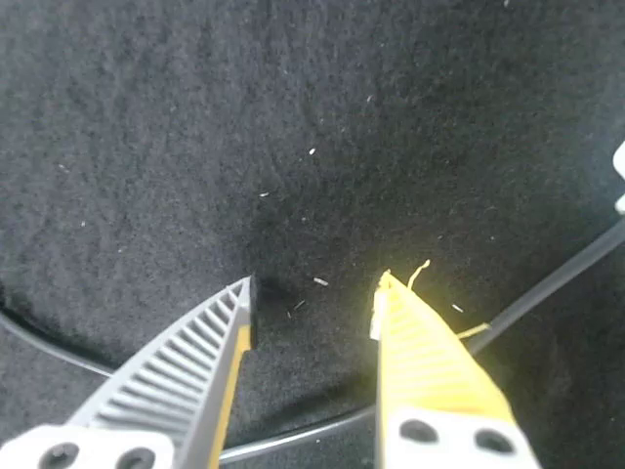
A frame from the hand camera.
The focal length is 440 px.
- camera to the spot at (554,229) distance pls
Answer in inches. No need to be exact.
- 5 in
- Along the viewing direction, how far away is the spot at (598,36)? Answer in inches. No need to be exact.
- 5 in
- Distance from camera to the spot at (38,289): does it exceed 3 in? Return a boolean.
- true
- distance from camera to the spot at (413,309)? Answer in inches. No need to be exact.
- 4 in
- Can you tell how far the spot at (480,69) is from the camera? Answer in inches. No need to be exact.
- 5 in
- Camera-to-spot at (505,246) range? Answer in inches. No need to be exact.
- 5 in
